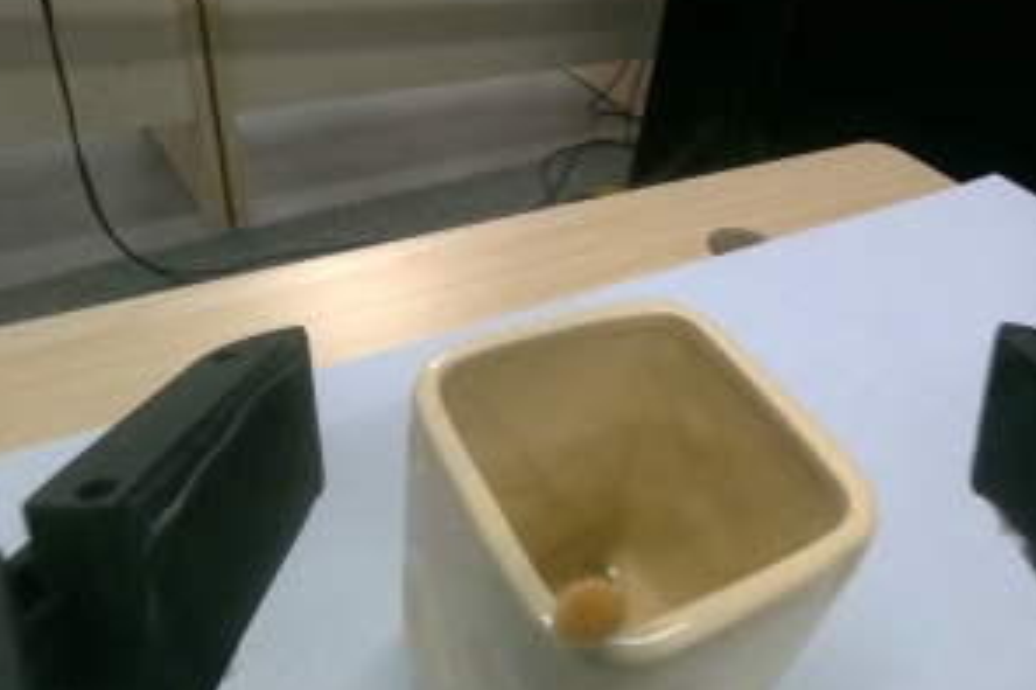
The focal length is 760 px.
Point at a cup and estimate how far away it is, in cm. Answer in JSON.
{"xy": [628, 474], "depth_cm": 22.8}
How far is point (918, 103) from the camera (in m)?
1.183
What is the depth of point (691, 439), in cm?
20.8
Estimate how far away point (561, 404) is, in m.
0.201
